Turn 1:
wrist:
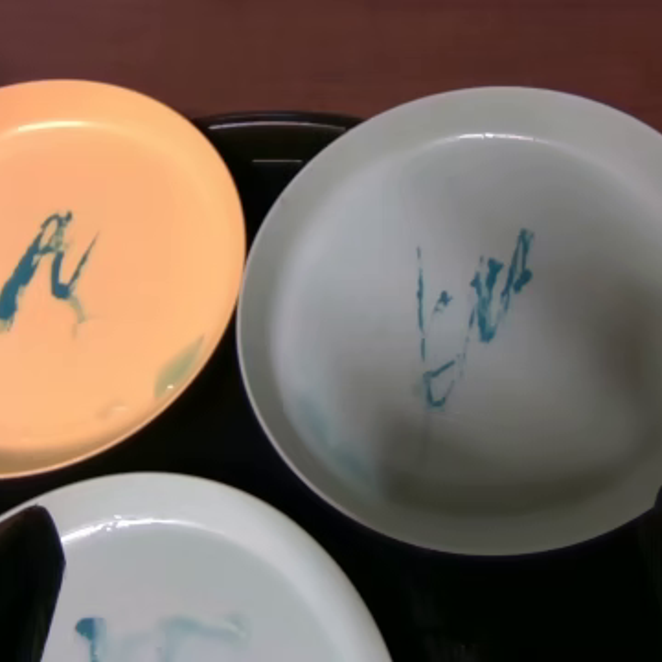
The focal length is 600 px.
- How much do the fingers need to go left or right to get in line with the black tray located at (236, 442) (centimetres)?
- I need to move sideways to line up with the black tray located at (236, 442), and the move is 3.9 centimetres left.
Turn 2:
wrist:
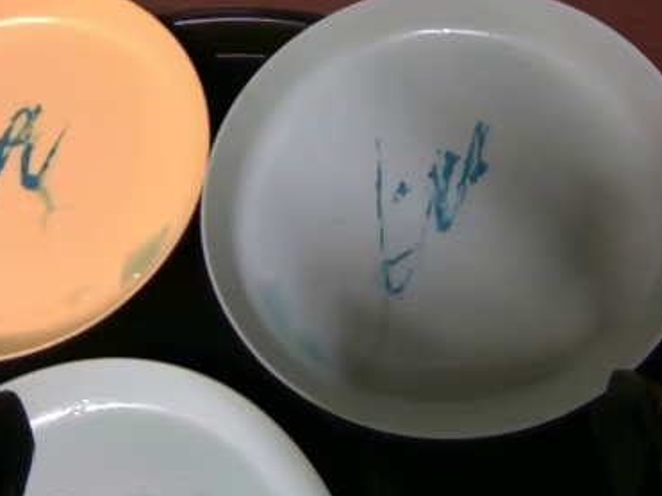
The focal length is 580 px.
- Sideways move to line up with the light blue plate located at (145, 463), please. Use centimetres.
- The left/right gap between the gripper fingers and the light blue plate located at (145, 463) measures 5.5 centimetres left.
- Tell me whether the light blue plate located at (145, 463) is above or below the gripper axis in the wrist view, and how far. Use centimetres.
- The TCP, moving up or down in the tool frame to center on the light blue plate located at (145, 463), needs to go 9.3 centimetres down.
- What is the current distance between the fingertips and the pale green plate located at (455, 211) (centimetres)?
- Measured from the fingertips, the pale green plate located at (455, 211) is 14.9 centimetres away.
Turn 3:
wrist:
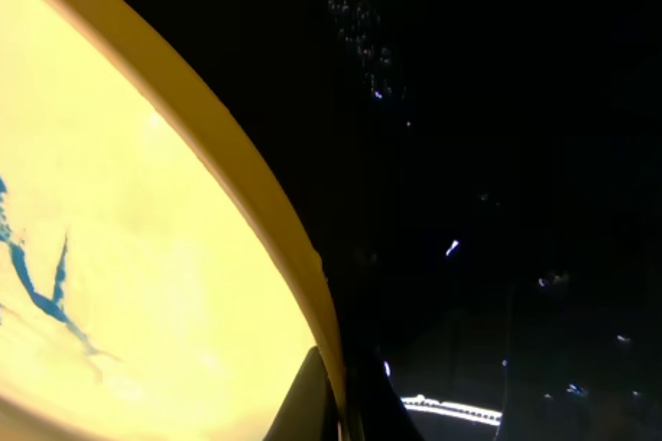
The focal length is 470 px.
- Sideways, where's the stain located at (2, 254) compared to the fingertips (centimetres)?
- The side-to-side move that centers the gripper on the stain located at (2, 254) is 8.7 centimetres left.
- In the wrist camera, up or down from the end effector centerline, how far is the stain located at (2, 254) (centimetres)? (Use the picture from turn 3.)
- To bring the jaws onto the stain located at (2, 254) vertically in the wrist view, the gripper should travel 0.9 centimetres up.
